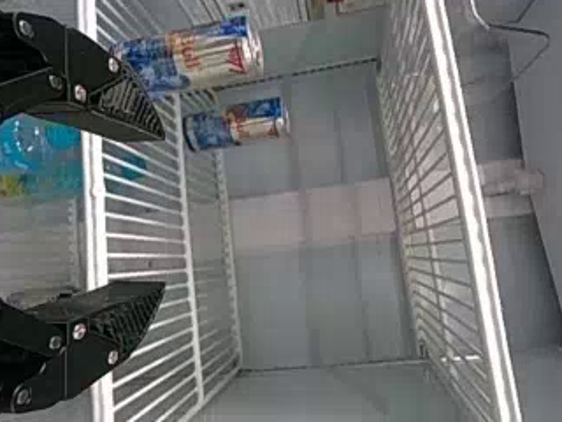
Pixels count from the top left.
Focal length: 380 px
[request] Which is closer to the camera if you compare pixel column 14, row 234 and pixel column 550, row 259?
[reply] Pixel column 550, row 259.
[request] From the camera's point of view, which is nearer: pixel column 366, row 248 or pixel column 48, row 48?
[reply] Pixel column 48, row 48.
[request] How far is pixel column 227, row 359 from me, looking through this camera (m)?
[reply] Roughly 0.606 m.
